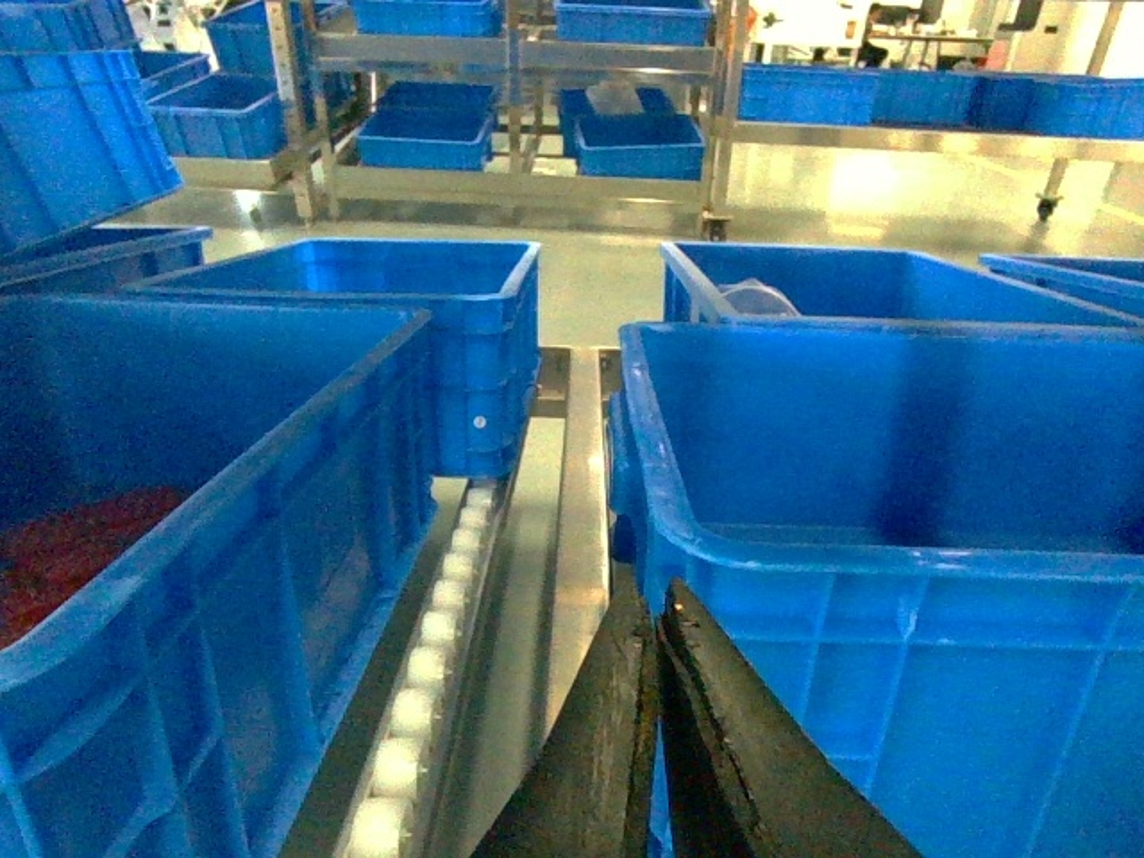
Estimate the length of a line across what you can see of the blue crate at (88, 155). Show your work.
Physical size ≈ 17.5 cm
Endpoints: (87, 54), (90, 224)
Size in pixels = √((90 − 87)² + (224 − 54)²) = 170 px
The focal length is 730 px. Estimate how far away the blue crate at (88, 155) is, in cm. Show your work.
Depth = focal length × physical size / size in pixels = 730 × 17.5 / 170 = 75.1 cm
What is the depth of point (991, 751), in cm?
24.9
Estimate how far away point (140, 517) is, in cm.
50.3
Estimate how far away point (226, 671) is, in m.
0.259
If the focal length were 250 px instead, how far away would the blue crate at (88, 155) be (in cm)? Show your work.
Depth = focal length × physical size / size in pixels = 250 × 17.5 / 170 = 25.7 cm
